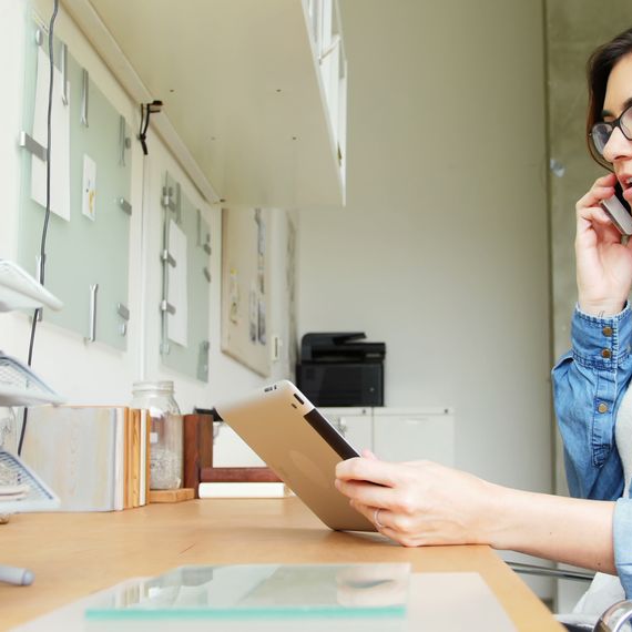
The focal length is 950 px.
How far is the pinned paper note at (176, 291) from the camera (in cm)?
245.1
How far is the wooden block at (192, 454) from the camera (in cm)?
186.7
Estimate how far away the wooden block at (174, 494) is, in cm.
164.6
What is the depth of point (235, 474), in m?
1.858
